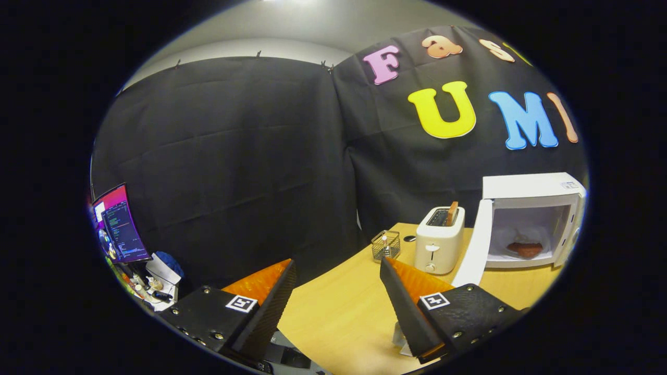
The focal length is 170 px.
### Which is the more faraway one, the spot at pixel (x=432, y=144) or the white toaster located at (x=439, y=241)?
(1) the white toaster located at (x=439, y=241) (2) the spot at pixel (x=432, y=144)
(2) the spot at pixel (x=432, y=144)

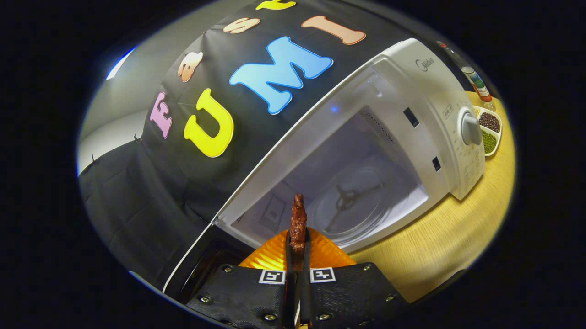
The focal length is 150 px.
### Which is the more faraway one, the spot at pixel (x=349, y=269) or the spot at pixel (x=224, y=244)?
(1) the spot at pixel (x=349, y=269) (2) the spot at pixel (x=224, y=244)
(2) the spot at pixel (x=224, y=244)

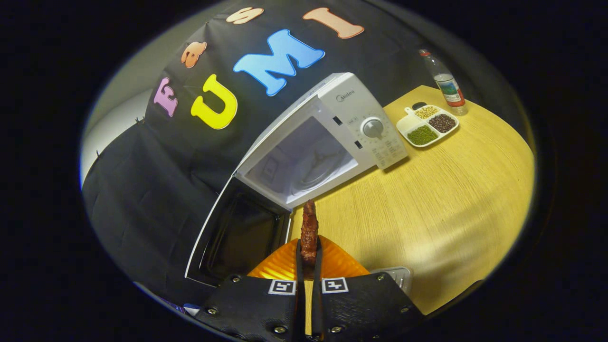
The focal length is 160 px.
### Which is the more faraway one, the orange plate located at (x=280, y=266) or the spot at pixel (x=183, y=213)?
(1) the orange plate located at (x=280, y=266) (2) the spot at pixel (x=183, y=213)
(2) the spot at pixel (x=183, y=213)

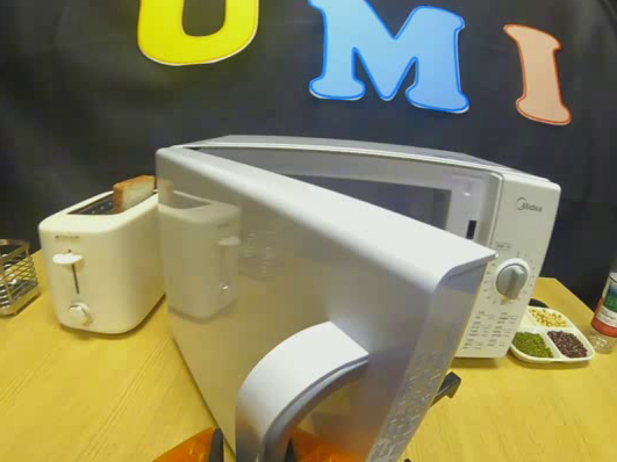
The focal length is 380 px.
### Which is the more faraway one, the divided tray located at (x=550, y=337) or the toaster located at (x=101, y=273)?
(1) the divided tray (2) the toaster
(1) the divided tray

